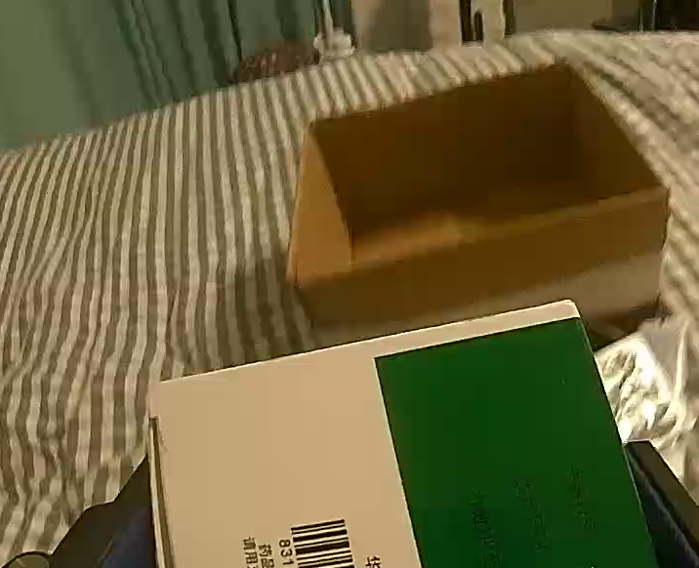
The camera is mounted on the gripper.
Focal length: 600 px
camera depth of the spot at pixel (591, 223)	30.1 cm
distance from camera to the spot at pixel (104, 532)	8.3 cm
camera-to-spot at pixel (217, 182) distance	62.8 cm
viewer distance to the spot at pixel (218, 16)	224.0 cm
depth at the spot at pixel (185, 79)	236.4 cm
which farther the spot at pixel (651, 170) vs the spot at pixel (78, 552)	The spot at pixel (651, 170)
